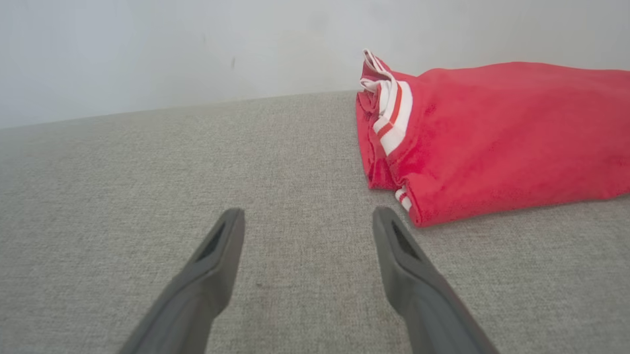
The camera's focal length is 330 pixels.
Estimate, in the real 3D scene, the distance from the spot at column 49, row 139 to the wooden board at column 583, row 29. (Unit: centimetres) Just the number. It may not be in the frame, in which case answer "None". None
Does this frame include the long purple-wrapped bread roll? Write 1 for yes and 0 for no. 0
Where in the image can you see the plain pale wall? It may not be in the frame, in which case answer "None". column 129, row 18
